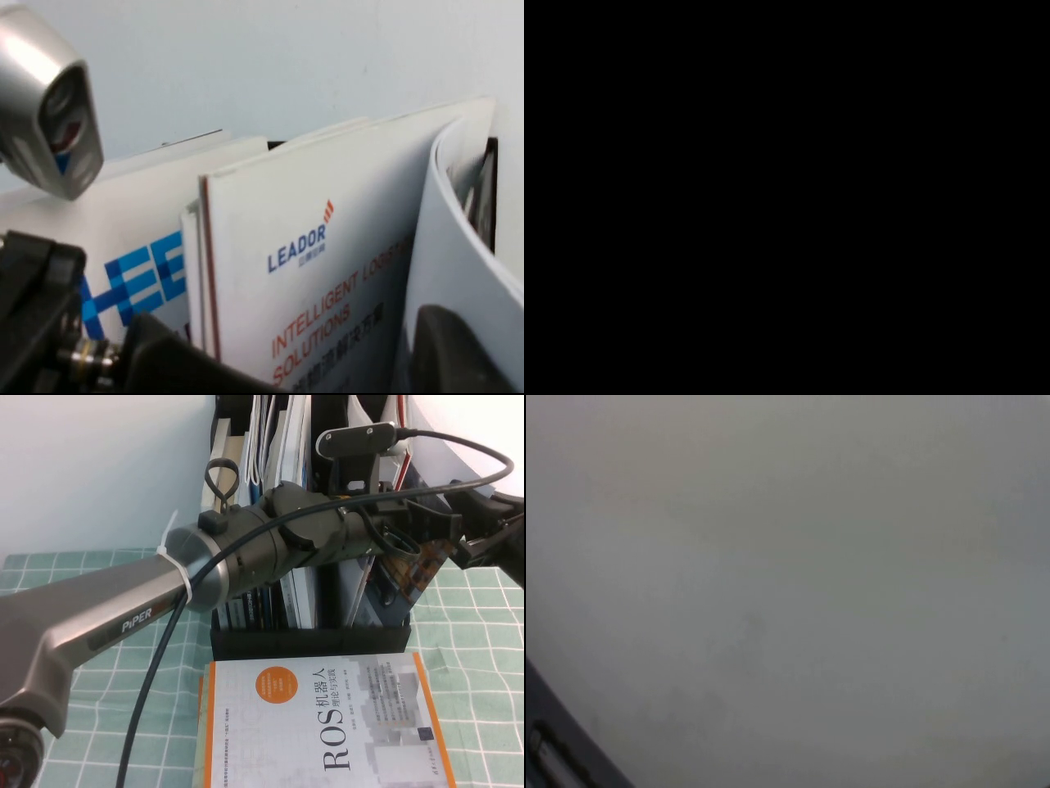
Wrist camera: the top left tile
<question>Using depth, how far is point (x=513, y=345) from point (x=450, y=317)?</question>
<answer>I'd say 1.4 centimeters.</answer>
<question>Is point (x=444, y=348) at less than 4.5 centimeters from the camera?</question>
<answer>no</answer>
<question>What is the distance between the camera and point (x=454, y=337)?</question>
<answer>Point (x=454, y=337) sits about 9.5 centimeters away.</answer>
